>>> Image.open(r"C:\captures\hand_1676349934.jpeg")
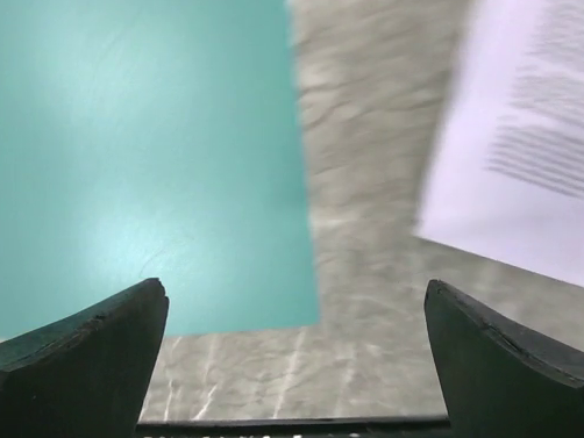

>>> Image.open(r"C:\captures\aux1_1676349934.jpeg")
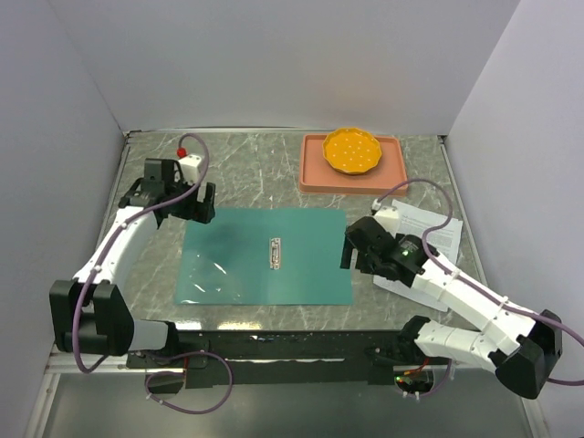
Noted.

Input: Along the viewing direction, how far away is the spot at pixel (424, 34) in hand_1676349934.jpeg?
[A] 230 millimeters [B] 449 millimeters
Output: A
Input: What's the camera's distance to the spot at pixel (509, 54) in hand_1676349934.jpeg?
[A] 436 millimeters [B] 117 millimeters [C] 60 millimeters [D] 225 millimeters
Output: D
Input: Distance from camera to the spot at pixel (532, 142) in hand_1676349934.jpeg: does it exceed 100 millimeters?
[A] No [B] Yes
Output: B
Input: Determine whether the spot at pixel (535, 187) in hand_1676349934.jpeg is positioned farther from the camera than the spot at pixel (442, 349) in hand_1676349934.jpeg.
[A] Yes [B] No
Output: A
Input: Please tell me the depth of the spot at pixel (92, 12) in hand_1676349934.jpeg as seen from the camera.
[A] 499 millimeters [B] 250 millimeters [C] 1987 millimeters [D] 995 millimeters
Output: B
